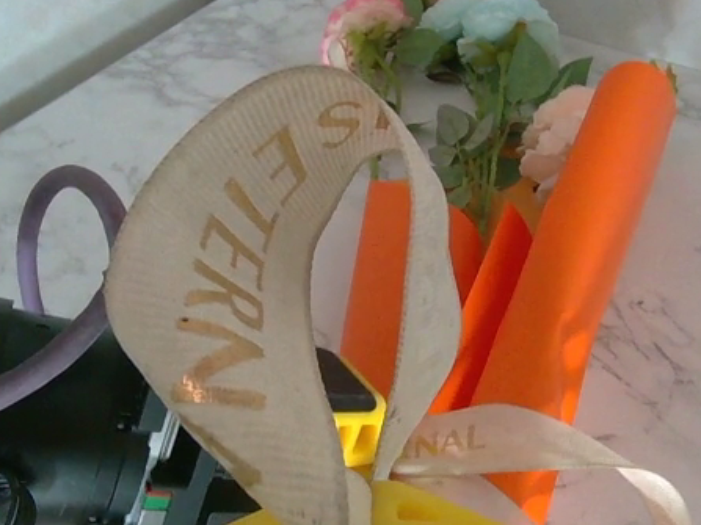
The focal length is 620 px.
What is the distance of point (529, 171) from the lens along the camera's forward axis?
0.375 m

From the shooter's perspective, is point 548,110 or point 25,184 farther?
point 25,184

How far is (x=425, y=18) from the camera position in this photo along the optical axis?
491 millimetres

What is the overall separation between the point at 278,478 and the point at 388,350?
0.219 meters

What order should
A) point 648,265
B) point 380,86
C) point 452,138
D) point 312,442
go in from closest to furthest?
point 312,442
point 648,265
point 452,138
point 380,86

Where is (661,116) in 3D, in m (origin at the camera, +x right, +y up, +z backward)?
(0.146, 0.069, -0.287)

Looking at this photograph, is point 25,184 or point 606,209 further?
point 25,184

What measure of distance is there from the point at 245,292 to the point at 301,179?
0.054 ft

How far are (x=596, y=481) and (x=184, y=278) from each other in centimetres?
27.0

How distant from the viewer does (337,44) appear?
19.03 inches

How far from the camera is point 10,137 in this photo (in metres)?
0.568

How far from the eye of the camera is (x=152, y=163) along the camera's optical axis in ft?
1.652

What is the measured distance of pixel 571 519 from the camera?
27.3cm

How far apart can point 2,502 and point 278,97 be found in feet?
0.412

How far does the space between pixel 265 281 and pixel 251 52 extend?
564 mm

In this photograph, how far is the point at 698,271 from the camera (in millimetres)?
347

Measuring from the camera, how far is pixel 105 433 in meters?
0.151

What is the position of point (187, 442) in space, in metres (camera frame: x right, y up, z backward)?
(-0.042, -0.047, -0.160)

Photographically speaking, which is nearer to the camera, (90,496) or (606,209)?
(90,496)

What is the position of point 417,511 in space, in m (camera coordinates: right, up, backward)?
(0.009, -0.032, -0.079)

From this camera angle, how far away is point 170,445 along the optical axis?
157 millimetres

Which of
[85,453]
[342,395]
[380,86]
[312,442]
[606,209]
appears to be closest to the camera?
[312,442]

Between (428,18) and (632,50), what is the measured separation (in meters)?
0.165
